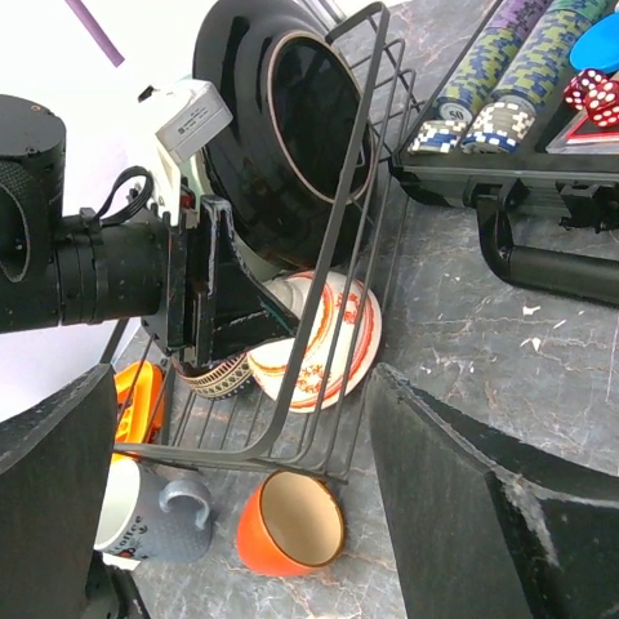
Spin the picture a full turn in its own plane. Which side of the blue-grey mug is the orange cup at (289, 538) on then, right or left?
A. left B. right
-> B
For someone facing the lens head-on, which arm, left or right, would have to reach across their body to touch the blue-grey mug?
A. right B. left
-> B
